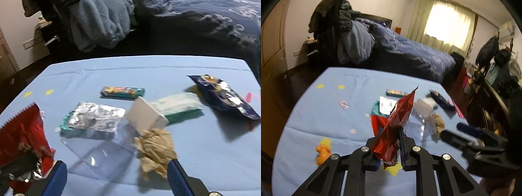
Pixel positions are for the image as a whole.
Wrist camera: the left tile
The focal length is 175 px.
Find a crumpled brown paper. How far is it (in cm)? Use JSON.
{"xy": [155, 151], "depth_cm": 17.6}
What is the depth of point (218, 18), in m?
0.47
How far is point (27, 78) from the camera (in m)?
2.03
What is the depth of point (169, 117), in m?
0.23
